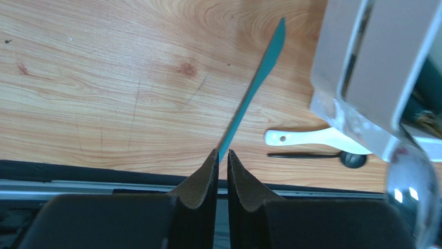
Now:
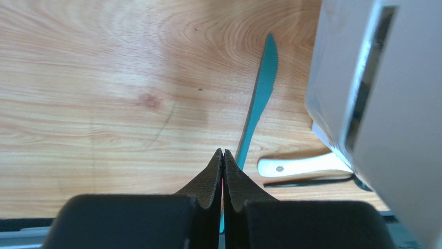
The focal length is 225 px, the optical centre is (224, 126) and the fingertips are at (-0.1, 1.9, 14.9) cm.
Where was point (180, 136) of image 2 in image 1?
[207, 103]
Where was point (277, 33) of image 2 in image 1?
[290, 27]
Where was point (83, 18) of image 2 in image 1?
out of view
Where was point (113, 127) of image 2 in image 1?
[156, 89]
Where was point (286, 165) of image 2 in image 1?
[288, 135]
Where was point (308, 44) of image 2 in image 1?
[312, 38]
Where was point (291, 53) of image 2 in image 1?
[299, 44]
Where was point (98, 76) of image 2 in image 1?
[153, 44]
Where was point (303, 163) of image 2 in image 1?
[301, 136]
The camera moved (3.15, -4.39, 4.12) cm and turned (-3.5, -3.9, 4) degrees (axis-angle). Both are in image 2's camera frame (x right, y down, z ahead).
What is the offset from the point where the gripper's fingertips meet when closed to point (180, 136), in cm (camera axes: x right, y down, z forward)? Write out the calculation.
Match in image 1: (207, 103)
Lens distortion: small
Without the rotation = (207, 103) rotated by (3.5, 3.9, -4) degrees = (220, 90)
Shift in y = 90 - 136 = -46 px
Pixels from centre = 90 - 126 = -36 px
Depth = (focal length * move down - pixels from centre * move ahead) / shift = (225 * (-4.39) - (-36) * 4.12) / (-46) = (-987.75 - (-148.32)) / (-46) = -839.43 / (-46) = 18.2 cm
Right of the camera = (x - centre x) * depth / focal length = (180 - 224) * 18.2 / 225 = -3.6 cm
Down from the camera = (y - centre y) * depth / focal length = (136 - 126) * 18.2 / 225 = 0.8 cm
From the fingertips = (right, down, depth) - fingertips = (-3.6, 0.8, 18.2) - (-0.1, 1.9, 14.9) = (-3.5, -1.1, 3.3) cm
Between the fingers? no
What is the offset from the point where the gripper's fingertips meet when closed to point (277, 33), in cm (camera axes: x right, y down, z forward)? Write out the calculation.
Match in image 1: (290, 27)
Lens distortion: small
Without the rotation = (290, 27) rotated by (3.5, 3.9, -4) degrees = (301, 2)
Shift in y = 2 - 33 = -31 px
Pixels from centre = 2 - 126 = -124 px
Depth = (focal length * move down - pixels from centre * move ahead) / shift = (225 * (-4.39) - (-124) * 4.12) / (-31) = (-987.75 - (-510.88)) / (-31) = -476.87 / (-31) = 15.4 cm
Right of the camera = (x - centre x) * depth / focal length = (277 - 224) * 15.4 / 225 = 3.6 cm
Down from the camera = (y - centre y) * depth / focal length = (33 - 126) * 15.4 / 225 = -6.4 cm
From the fingertips = (right, down, depth) - fingertips = (3.6, -6.4, 15.4) - (-0.1, 1.9, 14.9) = (3.7, -8.3, 0.5) cm
Between the fingers? no
